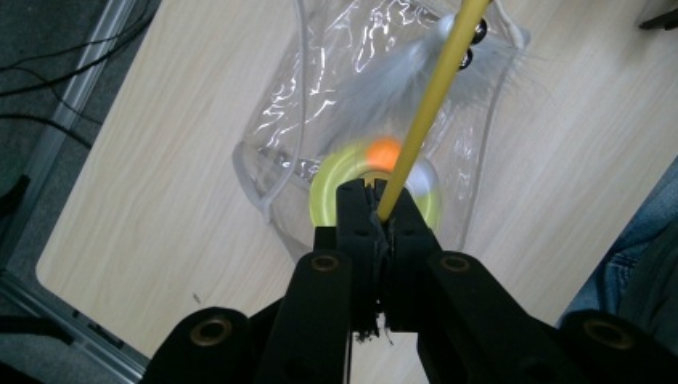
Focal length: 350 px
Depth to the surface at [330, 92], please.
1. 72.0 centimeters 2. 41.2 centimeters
2. 41.2 centimeters
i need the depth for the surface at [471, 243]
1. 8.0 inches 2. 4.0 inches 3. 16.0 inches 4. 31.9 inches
3. 16.0 inches
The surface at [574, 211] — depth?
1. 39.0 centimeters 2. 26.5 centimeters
1. 39.0 centimeters
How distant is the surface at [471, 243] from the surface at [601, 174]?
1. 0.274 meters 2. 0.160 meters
2. 0.160 meters
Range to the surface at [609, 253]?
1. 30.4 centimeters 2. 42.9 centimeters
2. 42.9 centimeters
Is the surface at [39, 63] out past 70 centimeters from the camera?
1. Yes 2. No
1. Yes
